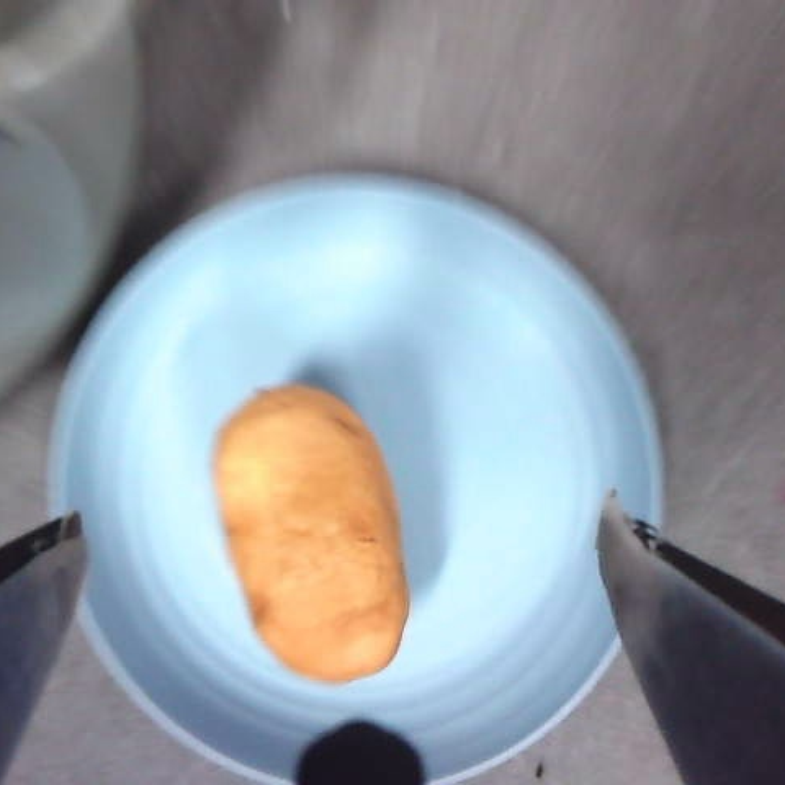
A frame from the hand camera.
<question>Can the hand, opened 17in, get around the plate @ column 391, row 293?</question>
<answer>Yep.</answer>
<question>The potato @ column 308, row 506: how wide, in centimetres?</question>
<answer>5.0cm.</answer>
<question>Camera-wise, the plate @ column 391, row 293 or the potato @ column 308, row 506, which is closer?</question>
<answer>The potato.</answer>
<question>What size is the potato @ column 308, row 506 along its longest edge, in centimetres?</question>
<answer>8.9cm.</answer>
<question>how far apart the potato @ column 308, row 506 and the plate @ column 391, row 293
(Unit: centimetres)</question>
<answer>9.0cm.</answer>
